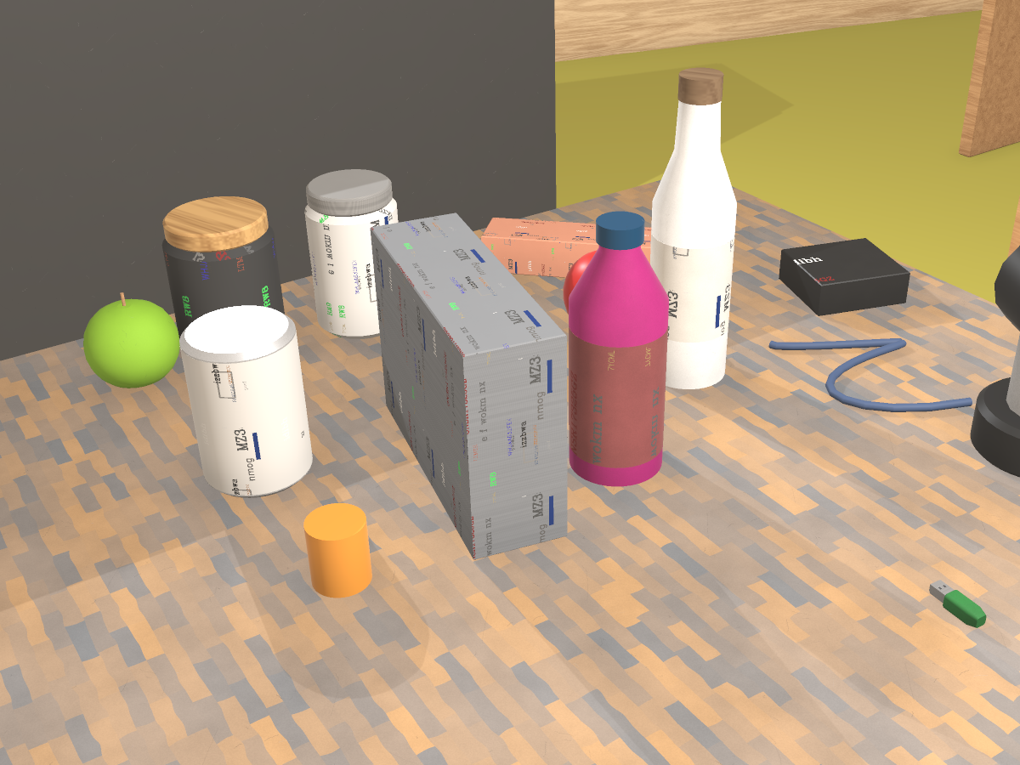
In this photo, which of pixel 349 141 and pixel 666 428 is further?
pixel 349 141

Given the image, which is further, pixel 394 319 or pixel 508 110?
pixel 508 110

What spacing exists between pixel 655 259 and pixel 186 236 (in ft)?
1.139

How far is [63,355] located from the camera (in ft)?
3.273

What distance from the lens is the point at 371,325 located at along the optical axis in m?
0.998

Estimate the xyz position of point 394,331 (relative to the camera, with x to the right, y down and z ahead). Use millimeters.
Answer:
(-78, -35, 836)

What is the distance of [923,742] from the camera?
0.621 metres

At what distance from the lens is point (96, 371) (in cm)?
92.7

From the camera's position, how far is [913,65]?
3.855m

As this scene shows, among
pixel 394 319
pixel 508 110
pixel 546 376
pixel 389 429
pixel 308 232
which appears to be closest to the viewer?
pixel 546 376

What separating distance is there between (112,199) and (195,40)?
0.185 meters

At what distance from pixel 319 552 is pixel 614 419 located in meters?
0.209

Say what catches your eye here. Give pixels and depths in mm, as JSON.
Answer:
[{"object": "jar", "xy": [220, 257], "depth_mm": 920}, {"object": "can", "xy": [247, 399], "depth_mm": 778}]

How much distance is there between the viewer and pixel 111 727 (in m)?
0.645

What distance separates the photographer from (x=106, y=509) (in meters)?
0.813

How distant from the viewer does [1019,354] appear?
80.8 cm

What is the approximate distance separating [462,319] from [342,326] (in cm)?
29.7

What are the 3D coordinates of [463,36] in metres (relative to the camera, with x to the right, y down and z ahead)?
(-0.054, -0.400, 1.425)
